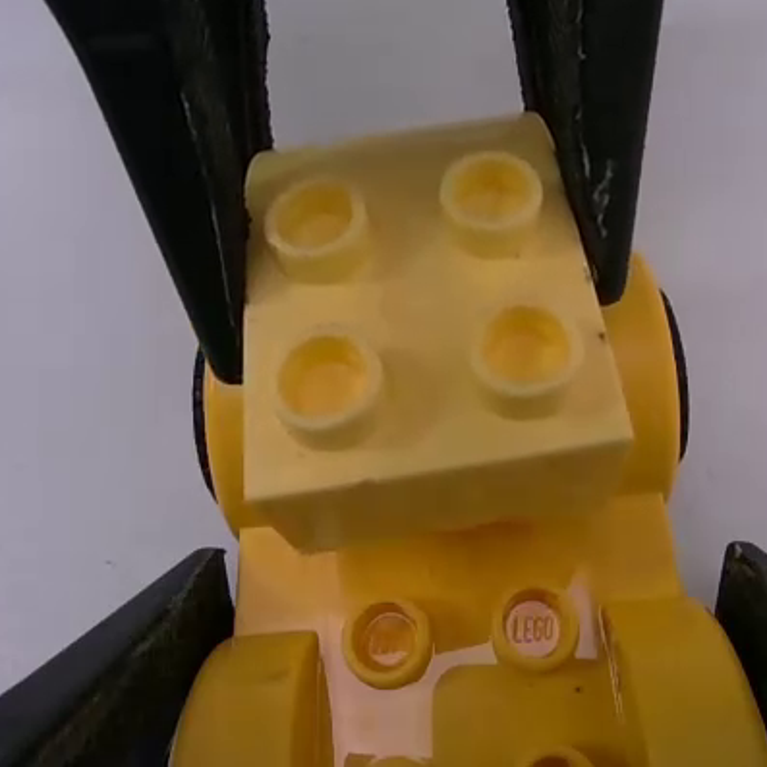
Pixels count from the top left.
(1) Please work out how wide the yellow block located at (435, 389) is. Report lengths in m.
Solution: Somewhere near 0.03m.
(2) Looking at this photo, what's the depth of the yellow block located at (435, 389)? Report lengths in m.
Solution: Depth: 0.07m.
